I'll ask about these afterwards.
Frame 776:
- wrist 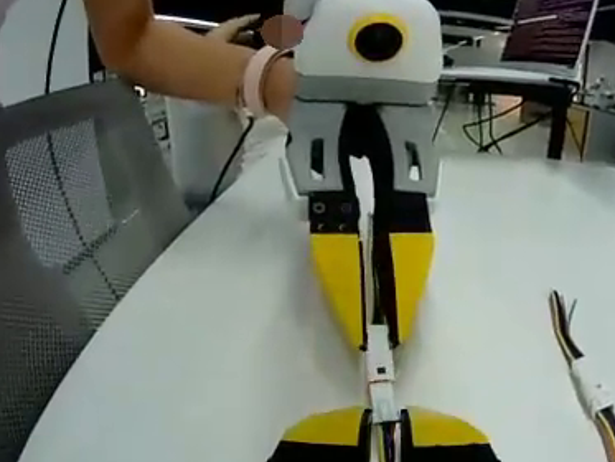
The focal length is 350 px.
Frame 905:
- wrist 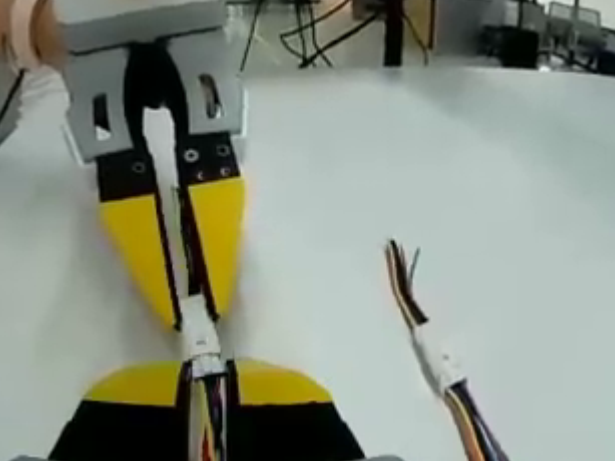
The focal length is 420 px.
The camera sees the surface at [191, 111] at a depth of 165 mm.
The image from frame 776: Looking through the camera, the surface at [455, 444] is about 76 mm away.
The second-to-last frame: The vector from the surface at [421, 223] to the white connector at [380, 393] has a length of 78 mm.
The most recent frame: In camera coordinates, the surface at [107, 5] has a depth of 143 mm.
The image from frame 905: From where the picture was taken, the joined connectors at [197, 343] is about 132 mm away.
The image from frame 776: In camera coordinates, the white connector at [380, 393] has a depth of 122 mm.
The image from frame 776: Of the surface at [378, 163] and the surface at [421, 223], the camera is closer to the surface at [421, 223].
